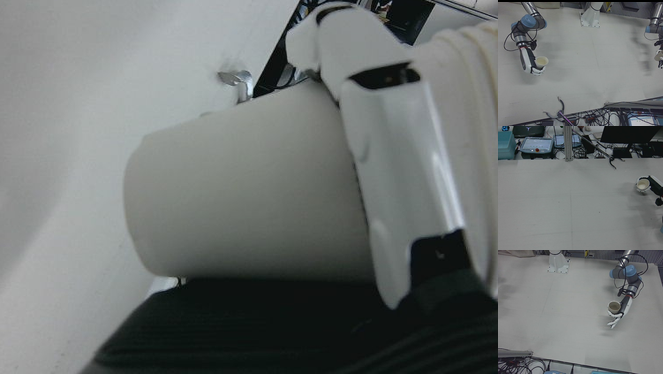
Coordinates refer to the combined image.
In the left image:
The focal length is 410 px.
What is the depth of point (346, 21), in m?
0.105
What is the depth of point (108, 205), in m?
0.311
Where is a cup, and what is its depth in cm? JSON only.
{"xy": [245, 206], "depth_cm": 11.1}
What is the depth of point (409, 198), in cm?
8.4
